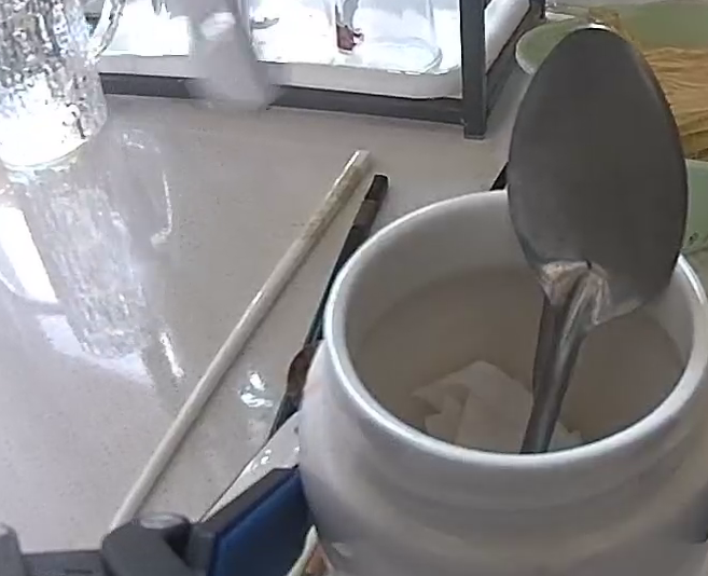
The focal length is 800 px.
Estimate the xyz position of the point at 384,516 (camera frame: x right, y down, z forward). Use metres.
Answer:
(0.004, 0.033, 0.111)

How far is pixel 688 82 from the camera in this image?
0.306 metres

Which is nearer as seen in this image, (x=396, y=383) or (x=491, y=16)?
(x=396, y=383)

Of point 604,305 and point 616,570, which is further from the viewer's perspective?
point 604,305

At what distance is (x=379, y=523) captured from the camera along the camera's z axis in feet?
0.366

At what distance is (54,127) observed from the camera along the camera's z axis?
0.439m

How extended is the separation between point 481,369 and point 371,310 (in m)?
0.029

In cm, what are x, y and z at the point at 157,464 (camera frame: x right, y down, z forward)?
(-7.2, 6.2, 27.5)

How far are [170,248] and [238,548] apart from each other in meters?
0.274

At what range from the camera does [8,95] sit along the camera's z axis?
42.1cm

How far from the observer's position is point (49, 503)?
10.60 inches

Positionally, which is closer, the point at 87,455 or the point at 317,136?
the point at 87,455

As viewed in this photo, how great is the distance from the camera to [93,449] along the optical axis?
285mm

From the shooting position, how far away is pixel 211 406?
0.965ft

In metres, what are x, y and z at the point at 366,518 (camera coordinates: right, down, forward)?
(0.001, 0.034, 0.113)

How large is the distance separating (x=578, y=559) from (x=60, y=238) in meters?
0.341

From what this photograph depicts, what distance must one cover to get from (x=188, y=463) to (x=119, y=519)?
0.109 ft

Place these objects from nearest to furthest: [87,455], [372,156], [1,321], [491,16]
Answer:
[87,455]
[1,321]
[372,156]
[491,16]

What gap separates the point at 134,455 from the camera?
0.920ft

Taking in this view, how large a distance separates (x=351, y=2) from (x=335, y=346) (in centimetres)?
36.5

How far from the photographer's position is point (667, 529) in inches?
4.15

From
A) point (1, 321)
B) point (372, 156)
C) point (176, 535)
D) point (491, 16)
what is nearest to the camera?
point (176, 535)

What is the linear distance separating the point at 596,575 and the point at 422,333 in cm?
5.9
